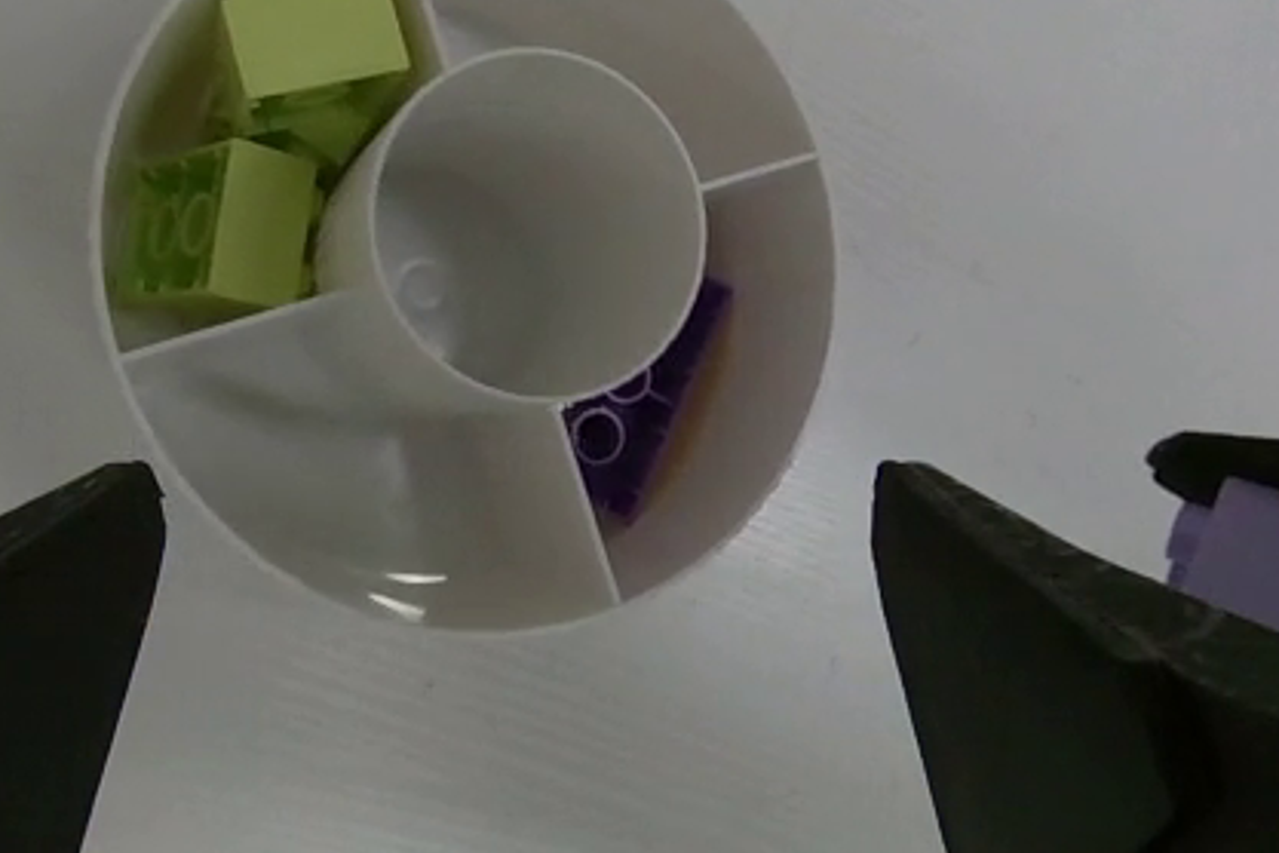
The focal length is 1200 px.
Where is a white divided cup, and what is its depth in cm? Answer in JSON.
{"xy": [516, 231], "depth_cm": 28.8}
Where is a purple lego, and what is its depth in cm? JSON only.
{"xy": [1277, 556], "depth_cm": 16.6}
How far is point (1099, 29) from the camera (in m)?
0.408
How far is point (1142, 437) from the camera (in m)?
0.401
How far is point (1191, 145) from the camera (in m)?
0.419
